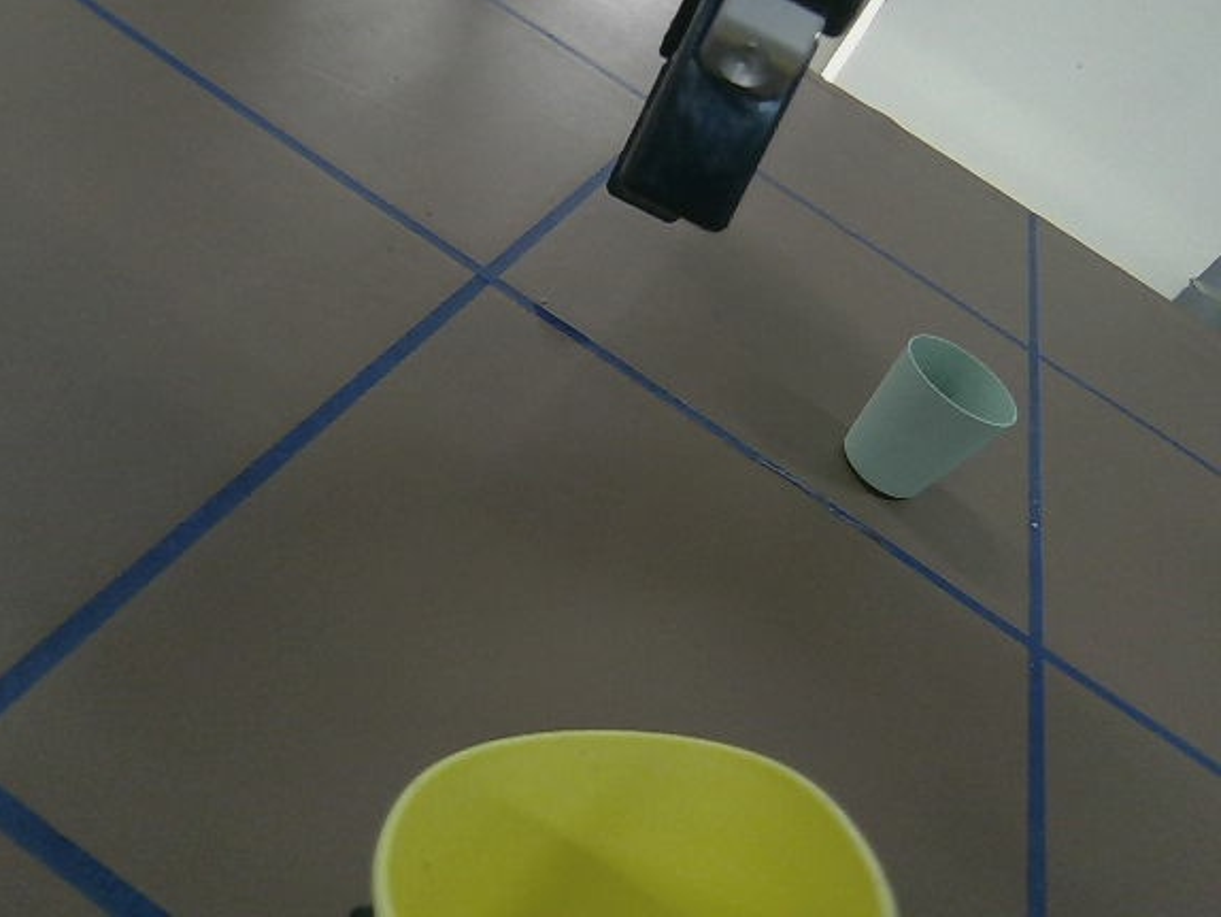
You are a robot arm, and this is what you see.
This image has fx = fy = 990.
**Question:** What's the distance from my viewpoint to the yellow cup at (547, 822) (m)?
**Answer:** 0.185 m

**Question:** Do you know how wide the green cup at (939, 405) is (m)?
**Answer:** 0.066 m

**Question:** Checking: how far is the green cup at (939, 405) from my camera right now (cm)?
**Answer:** 58.2 cm

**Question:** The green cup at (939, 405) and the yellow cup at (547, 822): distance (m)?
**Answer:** 0.467 m

